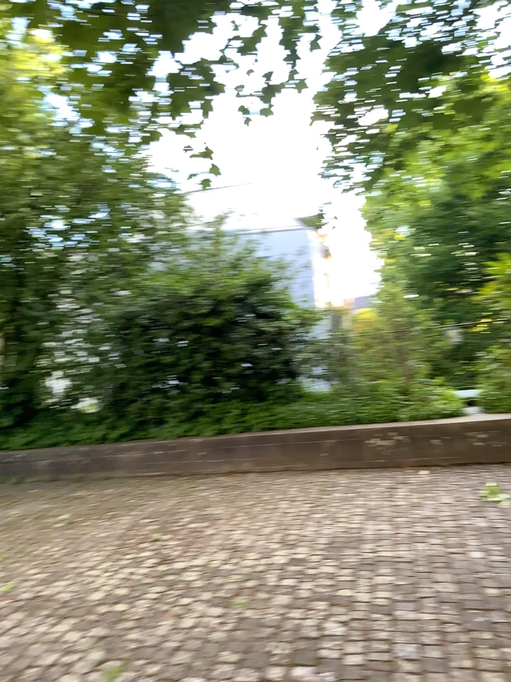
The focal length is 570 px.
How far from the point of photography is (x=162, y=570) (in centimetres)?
330

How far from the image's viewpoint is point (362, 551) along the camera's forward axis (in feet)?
11.0

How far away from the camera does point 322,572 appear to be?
3.10 metres

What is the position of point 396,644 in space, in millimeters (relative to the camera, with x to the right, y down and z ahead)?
(591, 1291, 2361)

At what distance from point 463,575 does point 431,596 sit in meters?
0.29

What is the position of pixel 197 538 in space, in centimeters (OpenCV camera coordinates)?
(-39, 138, 383)

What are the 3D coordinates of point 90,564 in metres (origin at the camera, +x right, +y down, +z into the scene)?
(-1.00, 1.41, 3.46)

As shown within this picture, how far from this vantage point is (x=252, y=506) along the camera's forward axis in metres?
4.53

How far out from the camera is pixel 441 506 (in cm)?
408

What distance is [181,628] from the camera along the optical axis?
262 centimetres

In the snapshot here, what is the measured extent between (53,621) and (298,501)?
2246 millimetres

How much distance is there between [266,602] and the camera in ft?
9.25

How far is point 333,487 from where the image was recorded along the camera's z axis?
496cm

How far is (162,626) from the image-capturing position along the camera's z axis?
2.66 meters
